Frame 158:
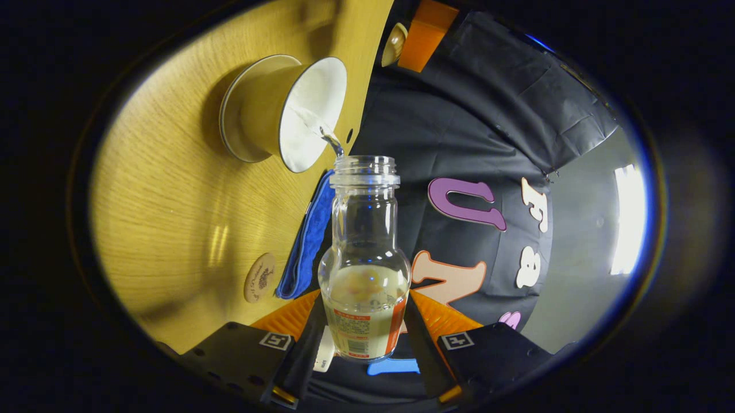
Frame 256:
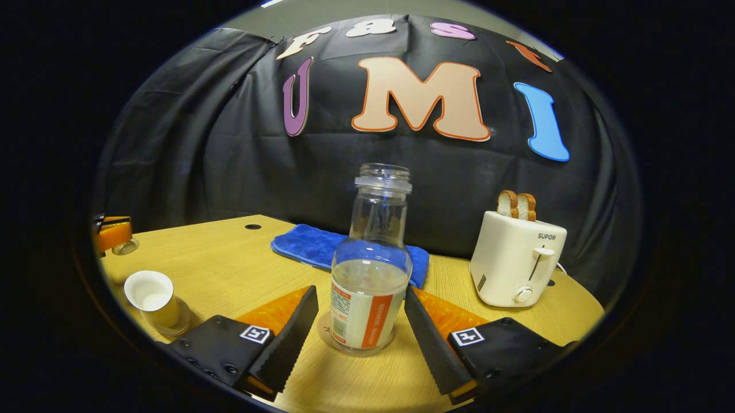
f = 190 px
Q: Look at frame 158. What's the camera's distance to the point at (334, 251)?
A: The range from the camera to the point at (334, 251) is 100 mm.
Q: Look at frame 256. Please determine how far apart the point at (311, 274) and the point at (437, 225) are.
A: Measured point to point, the point at (311, 274) and the point at (437, 225) are 323 mm apart.
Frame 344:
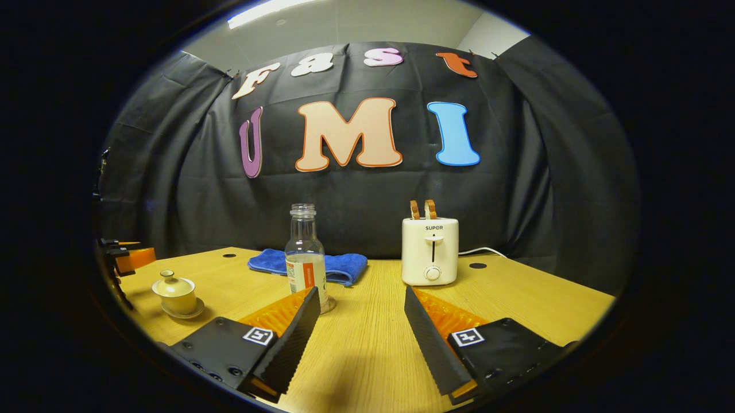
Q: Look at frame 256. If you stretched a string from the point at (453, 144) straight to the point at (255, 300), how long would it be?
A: The distance of the point at (453, 144) from the point at (255, 300) is about 529 mm.
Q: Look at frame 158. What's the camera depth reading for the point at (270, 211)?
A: The distance between the lens and the point at (270, 211) is 248 mm.
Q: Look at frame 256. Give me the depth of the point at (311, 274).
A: The point at (311, 274) appears at a camera distance of 308 mm.
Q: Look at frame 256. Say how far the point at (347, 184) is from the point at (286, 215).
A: The real-world distance between the point at (347, 184) and the point at (286, 215) is approximately 290 mm.
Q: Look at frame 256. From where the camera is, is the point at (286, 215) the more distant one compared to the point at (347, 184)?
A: yep
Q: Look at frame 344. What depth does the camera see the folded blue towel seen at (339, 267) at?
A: The folded blue towel seen at (339, 267) has a depth from the camera of 406 mm.
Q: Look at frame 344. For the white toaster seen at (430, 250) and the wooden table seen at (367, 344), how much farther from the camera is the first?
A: The difference in camera distance, the white toaster seen at (430, 250) minus the wooden table seen at (367, 344), is 165 mm.
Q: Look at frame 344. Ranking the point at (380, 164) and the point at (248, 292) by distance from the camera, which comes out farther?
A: From the camera's viewpoint, the farther of the point at (380, 164) and the point at (248, 292) is the point at (380, 164).
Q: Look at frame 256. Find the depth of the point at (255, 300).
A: The distance from the camera to the point at (255, 300) is 195 mm.
